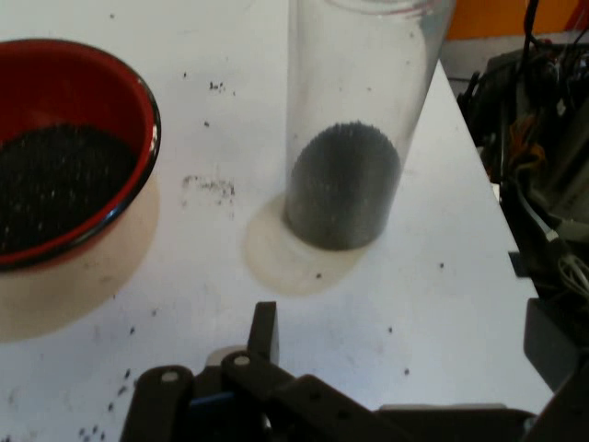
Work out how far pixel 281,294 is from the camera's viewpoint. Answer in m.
0.318
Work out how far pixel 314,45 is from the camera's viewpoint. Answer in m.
0.215
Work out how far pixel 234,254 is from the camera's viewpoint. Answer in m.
0.331
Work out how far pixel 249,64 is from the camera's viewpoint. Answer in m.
0.416
